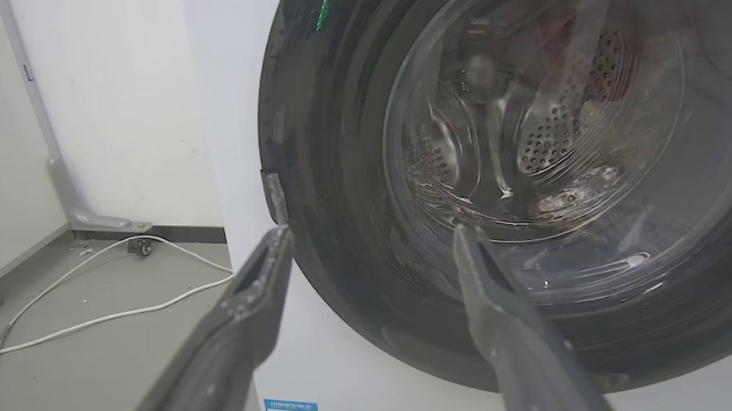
Question: I'd like the distance from the camera to the surface at (219, 148).
Answer: 37.1 centimetres

Question: Is it the case that the surface at (604, 339) lies farther from the camera than the surface at (484, 0)?
Answer: yes

Question: How far from the surface at (585, 222) is the surface at (255, 45)?
Answer: 36.6 centimetres

Question: the depth at the surface at (585, 222)?
Answer: 42.9 centimetres

Question: Estimate how far from the lens the surface at (251, 102) is.
Answer: 34.9 centimetres

